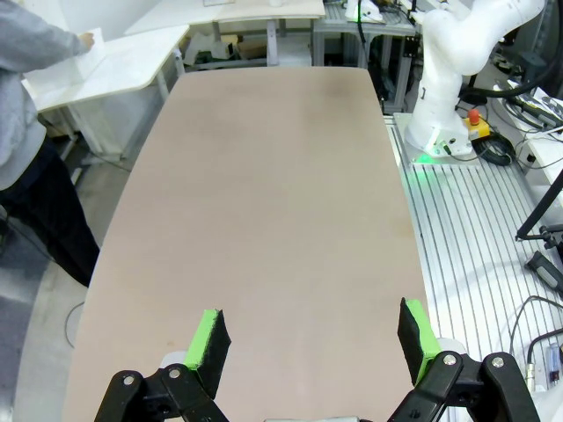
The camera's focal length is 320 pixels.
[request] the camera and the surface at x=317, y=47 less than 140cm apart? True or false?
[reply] false
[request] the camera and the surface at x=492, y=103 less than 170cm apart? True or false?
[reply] true
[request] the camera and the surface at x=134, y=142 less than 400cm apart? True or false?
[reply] true
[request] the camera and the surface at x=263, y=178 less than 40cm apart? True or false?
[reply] false
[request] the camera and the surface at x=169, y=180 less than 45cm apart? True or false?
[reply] false
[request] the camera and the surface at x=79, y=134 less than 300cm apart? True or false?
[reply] true
